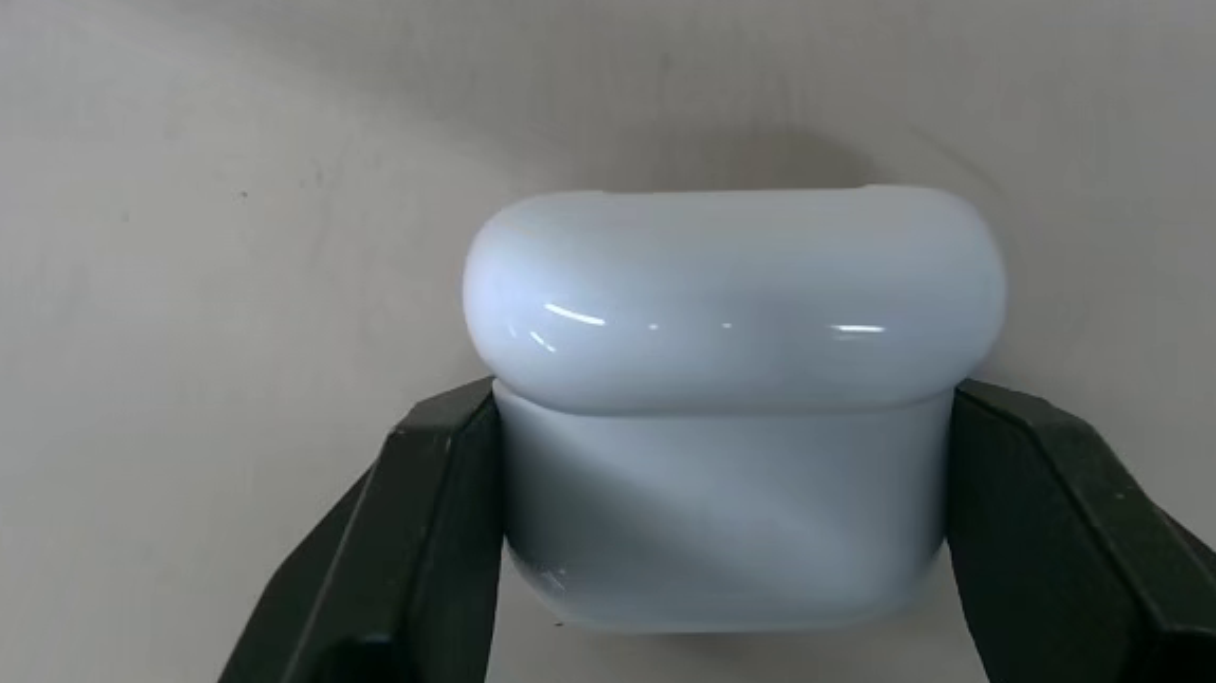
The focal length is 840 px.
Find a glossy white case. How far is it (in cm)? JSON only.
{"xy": [728, 368], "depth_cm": 7.8}
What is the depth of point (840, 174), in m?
0.09
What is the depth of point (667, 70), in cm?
9.5
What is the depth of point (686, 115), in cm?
9.5
